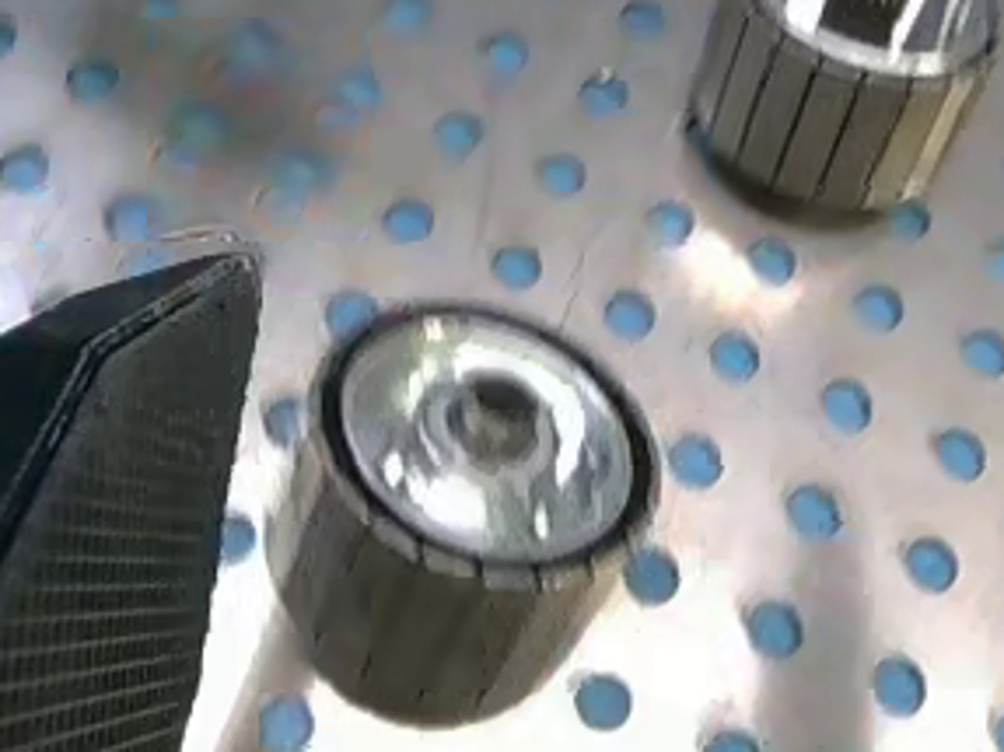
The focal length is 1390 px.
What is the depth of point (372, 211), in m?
0.173
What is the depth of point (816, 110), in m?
0.170
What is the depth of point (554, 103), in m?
0.188
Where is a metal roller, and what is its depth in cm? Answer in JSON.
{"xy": [848, 47], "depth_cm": 16.6}
